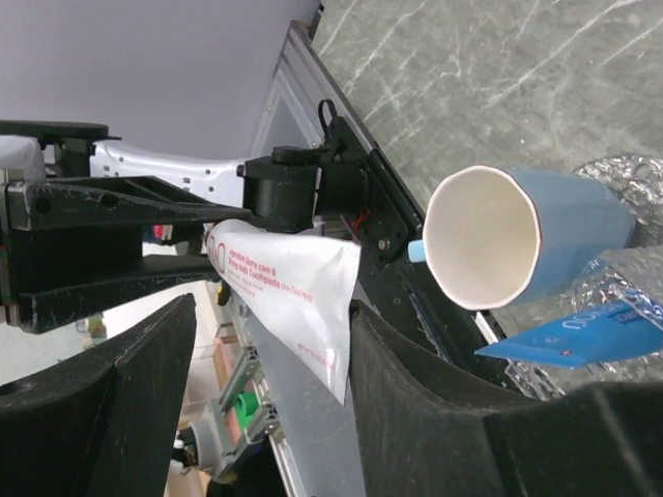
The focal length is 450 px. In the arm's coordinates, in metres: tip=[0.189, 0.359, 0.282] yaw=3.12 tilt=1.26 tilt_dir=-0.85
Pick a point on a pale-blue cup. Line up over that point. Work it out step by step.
Pale-blue cup: pixel (520, 223)
Going straight down, the gripper lands at: (619, 267)
Offset right in the image: about -0.075 m
Offset up in the image: about 0.020 m
Image right, in the arm's axes = (cos(yaw), sin(yaw)) = (cos(3.12), sin(3.12)) = (-1.000, 0.022)
Image up, in the arm's axes = (-sin(yaw), cos(yaw)) = (-0.022, -1.000)
Move = offset right * image right + offset up * image up = -0.075 * (-1.000, 0.022) + 0.020 * (-0.022, -1.000) = (0.075, -0.022) m
Target = tip + move = (0.189, 0.359) + (0.075, -0.022) = (0.264, 0.337) m
Distance to move = sqrt(0.075^2 + (-0.022)^2) = 0.078 m
Lined up already (within 0.02 m)? 0.078 >= 0.02, so no
